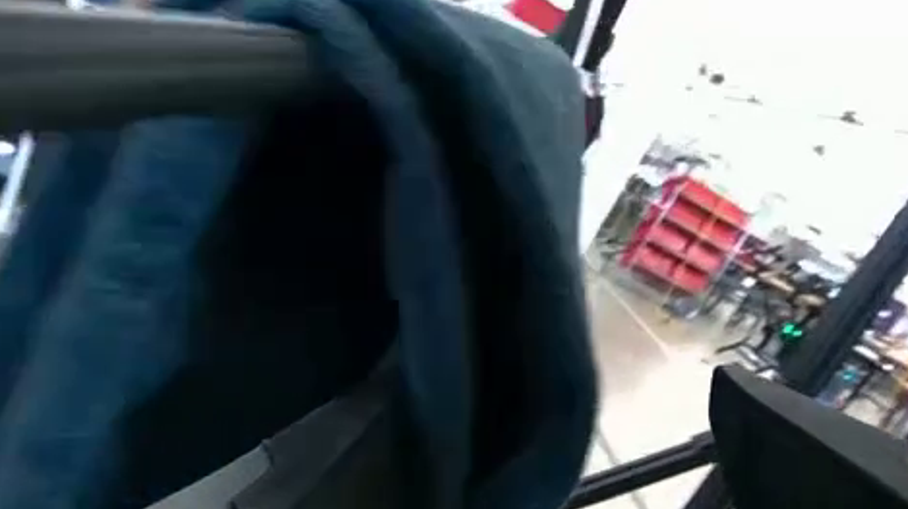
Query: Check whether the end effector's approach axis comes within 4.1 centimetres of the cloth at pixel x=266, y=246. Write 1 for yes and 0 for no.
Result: 0
